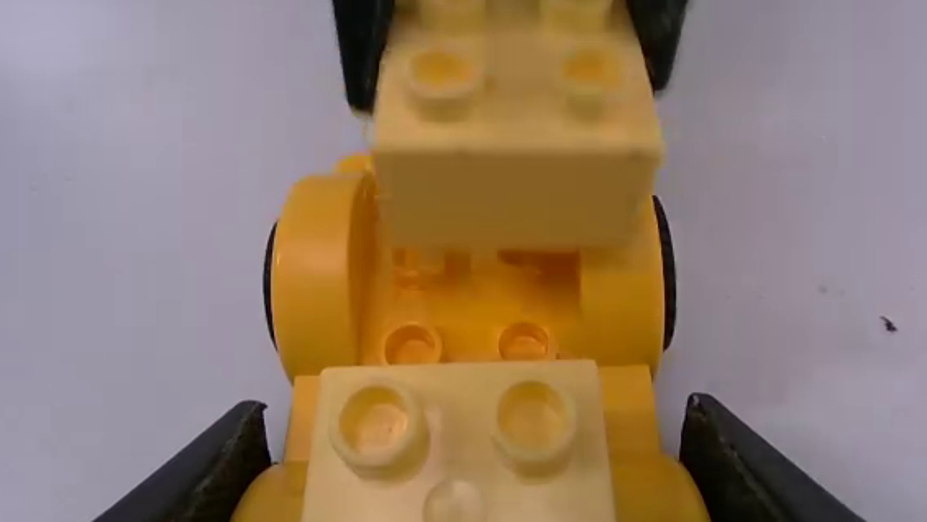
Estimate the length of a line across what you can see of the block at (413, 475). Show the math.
Actual size ≈ 3.1 cm
Endpoints: (307, 475), (609, 475)
Size in the image = 609 - 307 = 302 px
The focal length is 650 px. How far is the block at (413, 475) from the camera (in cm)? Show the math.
Distance from the camera = focal length · actual size / size in the image = 650 · 3.1 / 302 = 6.7 cm
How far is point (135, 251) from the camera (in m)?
0.13
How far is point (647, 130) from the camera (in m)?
0.07
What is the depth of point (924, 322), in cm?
11.0
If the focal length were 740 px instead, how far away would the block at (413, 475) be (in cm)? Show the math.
Distance from the camera = focal length · actual size / size in the image = 740 · 3.1 / 302 = 7.6 cm
